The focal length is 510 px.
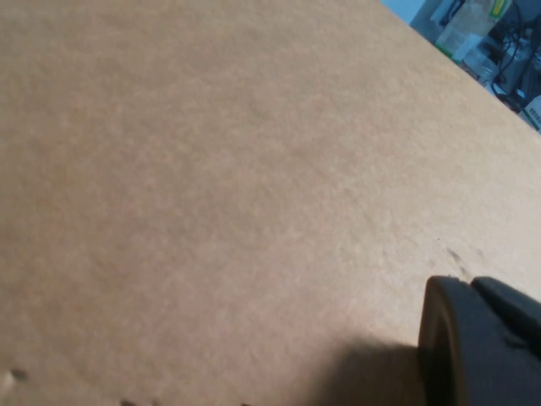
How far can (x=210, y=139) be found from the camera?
122 millimetres

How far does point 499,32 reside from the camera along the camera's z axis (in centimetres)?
106.2

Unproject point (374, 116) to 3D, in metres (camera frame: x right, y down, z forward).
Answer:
(0.034, -0.030, 0.169)

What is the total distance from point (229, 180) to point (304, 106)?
0.047 metres

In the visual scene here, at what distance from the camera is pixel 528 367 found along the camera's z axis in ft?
0.259

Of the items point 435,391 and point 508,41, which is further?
point 508,41

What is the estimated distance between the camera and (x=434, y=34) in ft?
3.524

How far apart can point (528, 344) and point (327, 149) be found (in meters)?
0.074

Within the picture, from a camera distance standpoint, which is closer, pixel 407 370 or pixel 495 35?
pixel 407 370

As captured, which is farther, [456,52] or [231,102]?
[456,52]

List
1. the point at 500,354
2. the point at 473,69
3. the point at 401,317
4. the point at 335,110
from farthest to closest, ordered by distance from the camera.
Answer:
the point at 473,69 > the point at 335,110 > the point at 401,317 > the point at 500,354

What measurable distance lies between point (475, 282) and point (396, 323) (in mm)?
19

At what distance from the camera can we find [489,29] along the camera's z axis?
1026 mm

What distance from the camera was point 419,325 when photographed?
0.119 metres

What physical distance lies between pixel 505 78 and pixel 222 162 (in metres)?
1.096

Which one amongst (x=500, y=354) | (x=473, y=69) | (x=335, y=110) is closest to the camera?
(x=500, y=354)

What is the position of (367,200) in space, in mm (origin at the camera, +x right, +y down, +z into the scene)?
(25, -2, 137)

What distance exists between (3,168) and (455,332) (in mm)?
83

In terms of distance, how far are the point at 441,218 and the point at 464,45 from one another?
101.0cm

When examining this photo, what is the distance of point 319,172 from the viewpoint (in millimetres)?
135

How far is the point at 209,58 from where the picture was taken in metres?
0.144

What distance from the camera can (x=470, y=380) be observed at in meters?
0.074

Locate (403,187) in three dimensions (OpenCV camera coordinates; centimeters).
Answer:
(3.8, -0.6, 14.9)
